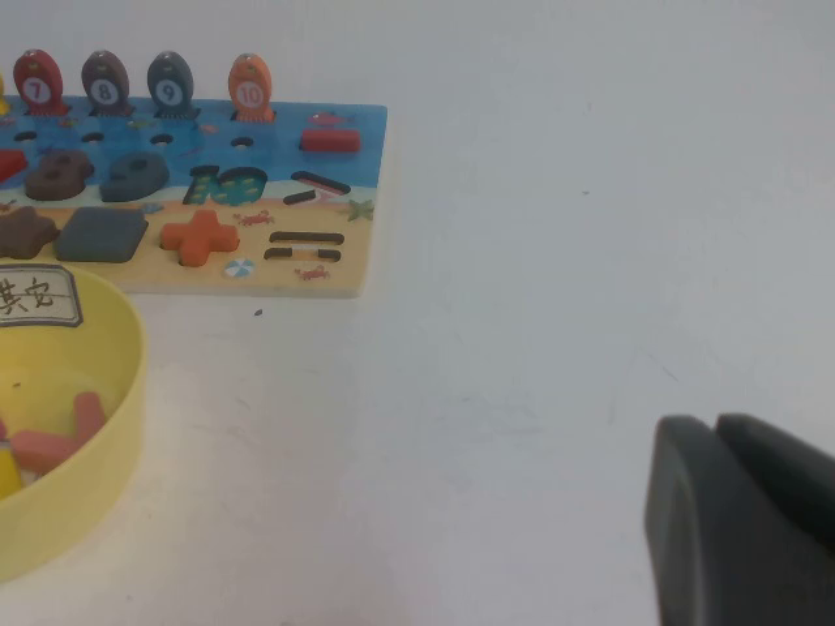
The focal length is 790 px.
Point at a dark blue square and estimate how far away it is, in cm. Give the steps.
Pixel: (99, 234)
Endpoints: (60, 233), (141, 236)
Size in the image = √((141 - 60)² + (236 - 233)²) = 81 px
Physical size ≈ 3.6 cm
Depth = focal length · physical size / size in the image = 790 · 3.6 / 81 = 35.1 cm
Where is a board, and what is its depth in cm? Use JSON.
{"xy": [294, 185], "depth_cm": 41.1}
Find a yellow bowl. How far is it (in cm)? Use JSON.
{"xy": [50, 364], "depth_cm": 30.4}
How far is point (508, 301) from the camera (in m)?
0.34
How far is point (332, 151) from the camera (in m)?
0.43
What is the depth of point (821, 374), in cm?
30.9
